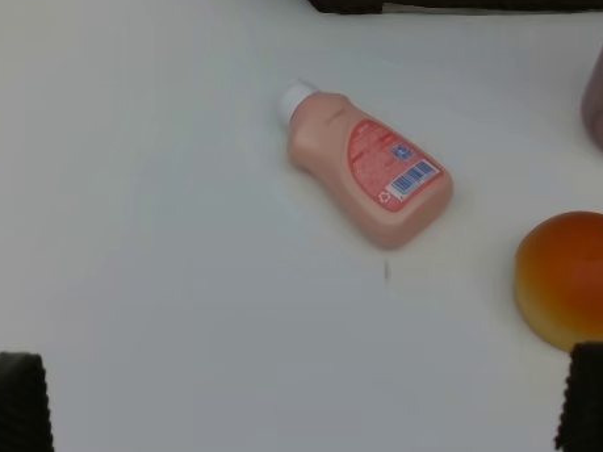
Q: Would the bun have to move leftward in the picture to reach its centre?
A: Yes
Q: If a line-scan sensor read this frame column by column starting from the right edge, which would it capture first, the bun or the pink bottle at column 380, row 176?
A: The bun
